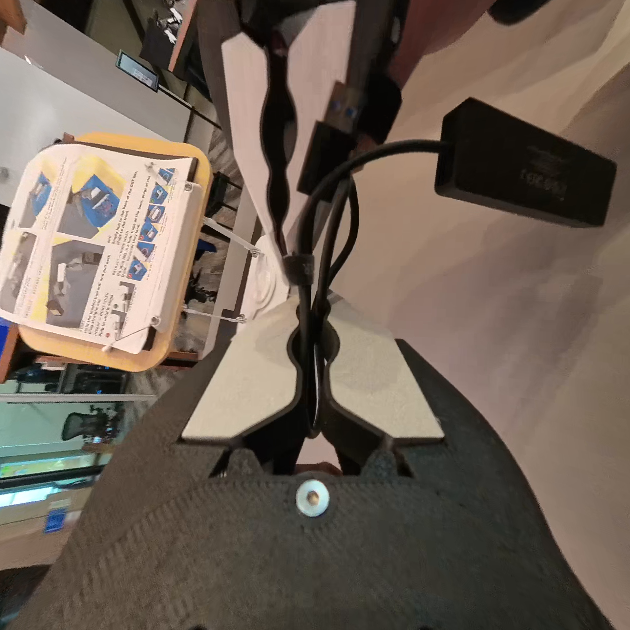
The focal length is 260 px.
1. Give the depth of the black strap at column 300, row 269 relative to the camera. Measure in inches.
Roughly 3.7 inches from the viewpoint.
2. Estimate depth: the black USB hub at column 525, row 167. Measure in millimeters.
Maybe 119 millimeters.
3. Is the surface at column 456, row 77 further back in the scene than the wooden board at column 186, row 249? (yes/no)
no
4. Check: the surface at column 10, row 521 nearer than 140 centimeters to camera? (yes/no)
no
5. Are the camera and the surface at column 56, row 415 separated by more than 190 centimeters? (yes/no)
yes
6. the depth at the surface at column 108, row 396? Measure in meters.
It's roughly 3.471 meters from the lens.
